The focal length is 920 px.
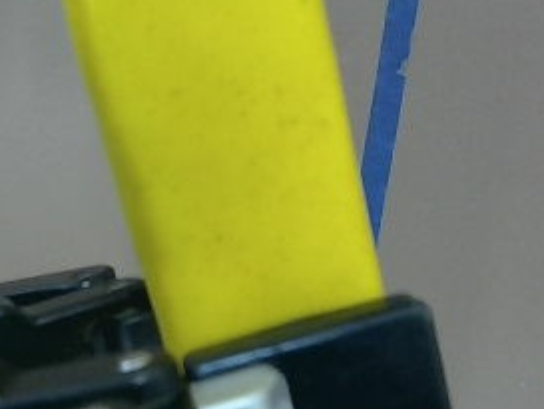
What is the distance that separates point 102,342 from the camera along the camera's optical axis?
0.125 meters

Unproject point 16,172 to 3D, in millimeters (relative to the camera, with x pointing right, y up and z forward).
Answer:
(-103, 13, 365)

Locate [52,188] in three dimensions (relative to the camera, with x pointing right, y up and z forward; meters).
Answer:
(-0.087, 0.006, 0.361)

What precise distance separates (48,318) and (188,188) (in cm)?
3.1

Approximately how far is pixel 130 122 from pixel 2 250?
284mm

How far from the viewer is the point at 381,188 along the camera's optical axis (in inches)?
12.46

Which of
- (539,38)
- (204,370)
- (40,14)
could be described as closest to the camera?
(204,370)

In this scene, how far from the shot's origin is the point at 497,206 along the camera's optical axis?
0.305 metres

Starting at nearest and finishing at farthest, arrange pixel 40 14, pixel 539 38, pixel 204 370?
1. pixel 204 370
2. pixel 539 38
3. pixel 40 14

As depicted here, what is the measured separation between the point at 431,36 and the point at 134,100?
8.32 inches

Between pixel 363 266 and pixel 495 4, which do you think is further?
pixel 495 4

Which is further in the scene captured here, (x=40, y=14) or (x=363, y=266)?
(x=40, y=14)

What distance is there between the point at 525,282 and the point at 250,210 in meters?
0.215

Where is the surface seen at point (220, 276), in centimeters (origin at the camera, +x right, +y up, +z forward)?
(-0.6, -0.9, 11.1)

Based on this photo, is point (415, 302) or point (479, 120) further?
point (479, 120)

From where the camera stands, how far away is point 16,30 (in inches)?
13.93

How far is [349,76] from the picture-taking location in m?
0.313

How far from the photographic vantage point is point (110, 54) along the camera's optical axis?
10.5cm

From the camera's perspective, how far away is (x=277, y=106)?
108 millimetres

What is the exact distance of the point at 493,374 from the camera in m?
0.315

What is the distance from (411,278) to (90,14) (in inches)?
9.00

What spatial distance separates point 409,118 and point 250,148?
0.208 metres

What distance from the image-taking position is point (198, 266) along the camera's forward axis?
0.111 m
